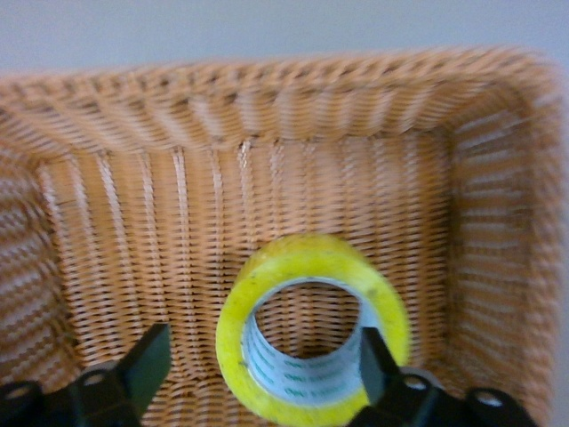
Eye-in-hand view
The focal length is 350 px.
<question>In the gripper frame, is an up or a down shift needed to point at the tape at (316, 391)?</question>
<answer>To aim directly at the tape at (316, 391), the end effector must shift, in its own frame, down.</answer>
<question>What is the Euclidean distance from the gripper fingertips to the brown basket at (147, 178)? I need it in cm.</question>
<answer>Approximately 14.1 centimeters.</answer>
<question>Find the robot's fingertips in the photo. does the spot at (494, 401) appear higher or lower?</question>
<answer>In the photo, the spot at (494, 401) appears lower than the robot's fingertips.</answer>
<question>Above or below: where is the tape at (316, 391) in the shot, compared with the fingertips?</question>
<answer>The tape at (316, 391) appears below the fingertips in the shot.</answer>
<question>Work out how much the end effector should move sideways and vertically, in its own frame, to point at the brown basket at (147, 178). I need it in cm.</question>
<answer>Go 8.5 centimeters to the left and 8.2 centimeters up.</answer>
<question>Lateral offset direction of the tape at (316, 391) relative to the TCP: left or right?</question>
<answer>Easy: right.</answer>
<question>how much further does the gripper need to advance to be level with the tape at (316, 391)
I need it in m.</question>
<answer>About 0.054 meters.</answer>
